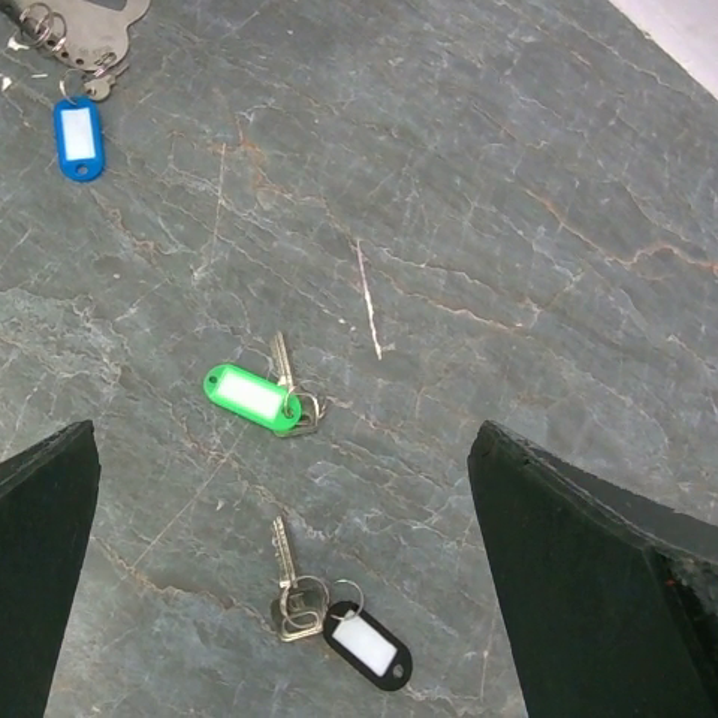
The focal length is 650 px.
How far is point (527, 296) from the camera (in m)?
0.366
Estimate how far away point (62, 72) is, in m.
0.342
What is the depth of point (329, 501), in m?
0.306
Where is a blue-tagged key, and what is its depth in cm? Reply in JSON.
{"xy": [80, 138], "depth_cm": 32.8}
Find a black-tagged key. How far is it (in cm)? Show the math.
Location: (365, 643)
Edge pixels: (328, 611), (407, 680)
Span in the image = √((407 − 328)² + (680 − 611)²) = 105 px
Real span ≈ 4.8 cm
Distance from the camera = focal length × real span ÷ span in the image = 650 × 4.8 ÷ 105 = 29.7 cm
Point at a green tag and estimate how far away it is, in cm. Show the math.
Location: (243, 392)
Edge pixels: (206, 375), (298, 419)
Span in the image = √((298 − 206)² + (419 − 375)²) = 102 px
Real span ≈ 4.9 cm
Distance from the camera = focal length × real span ÷ span in the image = 650 × 4.9 ÷ 102 = 31.2 cm
